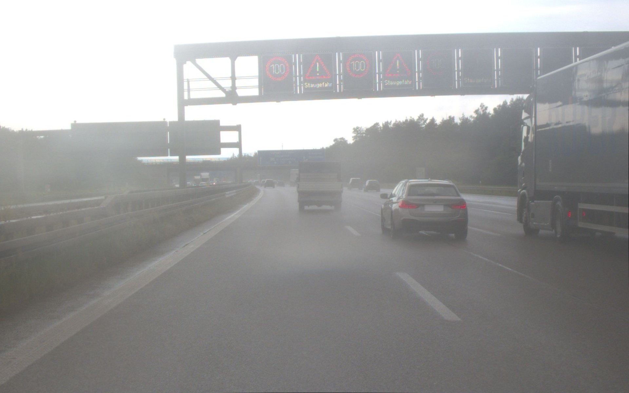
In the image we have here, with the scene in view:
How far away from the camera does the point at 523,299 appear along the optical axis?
13873mm

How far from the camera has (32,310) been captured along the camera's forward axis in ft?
41.5

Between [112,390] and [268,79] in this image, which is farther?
[268,79]

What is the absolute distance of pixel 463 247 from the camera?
24.8m

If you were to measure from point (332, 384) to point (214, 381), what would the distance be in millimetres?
888

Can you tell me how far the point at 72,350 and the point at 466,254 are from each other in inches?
652

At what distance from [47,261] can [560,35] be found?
4204 centimetres

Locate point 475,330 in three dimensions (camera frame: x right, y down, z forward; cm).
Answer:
(161, 135, 1103)

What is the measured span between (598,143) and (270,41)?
31532mm

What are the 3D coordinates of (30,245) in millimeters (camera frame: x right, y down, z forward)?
(-3767, 701, 14997)

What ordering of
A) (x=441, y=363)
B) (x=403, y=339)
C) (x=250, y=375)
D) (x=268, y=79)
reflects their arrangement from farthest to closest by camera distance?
(x=268, y=79), (x=403, y=339), (x=441, y=363), (x=250, y=375)

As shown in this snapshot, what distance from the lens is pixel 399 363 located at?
357 inches

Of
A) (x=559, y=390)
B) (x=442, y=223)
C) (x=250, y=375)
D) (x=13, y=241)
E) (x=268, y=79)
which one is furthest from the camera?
(x=268, y=79)

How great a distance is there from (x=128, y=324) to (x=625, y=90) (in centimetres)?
1324

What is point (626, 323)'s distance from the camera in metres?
11.7

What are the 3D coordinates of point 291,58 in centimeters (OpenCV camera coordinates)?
(-101, -632, 5313)

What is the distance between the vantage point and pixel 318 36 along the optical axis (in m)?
53.1

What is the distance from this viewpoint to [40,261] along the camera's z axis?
51.6 ft

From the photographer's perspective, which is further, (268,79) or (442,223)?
(268,79)

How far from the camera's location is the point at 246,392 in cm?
774

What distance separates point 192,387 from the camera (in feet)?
25.8

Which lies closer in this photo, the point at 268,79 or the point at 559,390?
the point at 559,390

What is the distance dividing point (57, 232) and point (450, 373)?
9.16 metres
